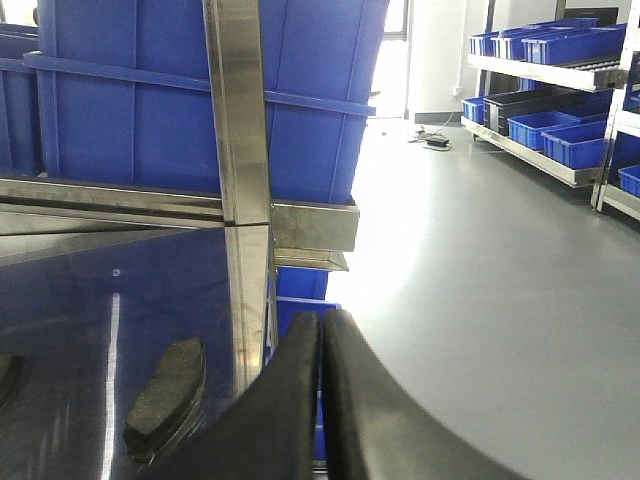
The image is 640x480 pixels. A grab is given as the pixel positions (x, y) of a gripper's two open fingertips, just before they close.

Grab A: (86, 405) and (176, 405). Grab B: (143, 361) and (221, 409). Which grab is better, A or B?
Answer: B

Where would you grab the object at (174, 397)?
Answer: [[135, 393], [215, 395]]

